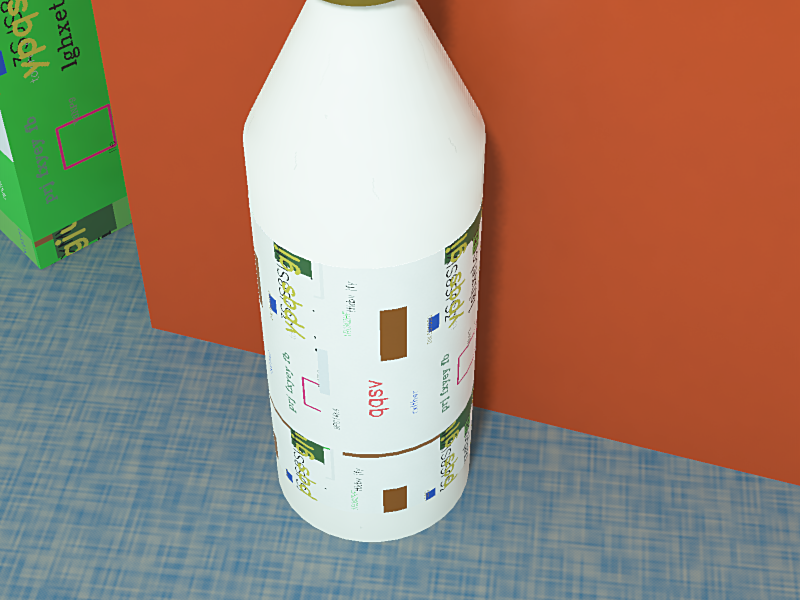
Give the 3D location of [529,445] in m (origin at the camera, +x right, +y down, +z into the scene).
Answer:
(0.044, 0.049, 0.467)

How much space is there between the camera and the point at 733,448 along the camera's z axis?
452 mm

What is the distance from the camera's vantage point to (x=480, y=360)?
46.3cm

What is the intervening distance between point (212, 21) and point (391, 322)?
0.348 ft

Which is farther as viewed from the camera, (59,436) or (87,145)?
(87,145)

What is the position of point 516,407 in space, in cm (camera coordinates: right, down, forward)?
(4.0, 3.7, 47.3)

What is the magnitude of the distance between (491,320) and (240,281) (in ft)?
0.294

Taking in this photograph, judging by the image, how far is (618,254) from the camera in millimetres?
412

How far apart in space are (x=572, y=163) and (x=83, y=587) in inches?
7.80

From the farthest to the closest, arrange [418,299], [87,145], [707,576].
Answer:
1. [87,145]
2. [707,576]
3. [418,299]

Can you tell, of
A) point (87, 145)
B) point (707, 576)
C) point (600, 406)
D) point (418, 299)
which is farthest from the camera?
point (87, 145)

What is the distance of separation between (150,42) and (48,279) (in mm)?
145

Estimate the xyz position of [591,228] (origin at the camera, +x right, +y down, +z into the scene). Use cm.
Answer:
(5.7, -2.1, 40.8)

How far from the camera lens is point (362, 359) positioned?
37.9 centimetres

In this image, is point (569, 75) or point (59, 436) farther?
point (59, 436)

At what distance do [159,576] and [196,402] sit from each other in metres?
0.072

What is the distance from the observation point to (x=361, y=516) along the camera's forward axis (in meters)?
0.430

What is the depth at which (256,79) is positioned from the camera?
41.1cm

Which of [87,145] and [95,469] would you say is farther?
[87,145]

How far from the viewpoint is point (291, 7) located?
0.388 meters

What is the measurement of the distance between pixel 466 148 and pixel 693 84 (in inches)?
2.53

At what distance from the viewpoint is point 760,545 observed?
0.438 metres

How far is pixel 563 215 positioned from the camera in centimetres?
40.8
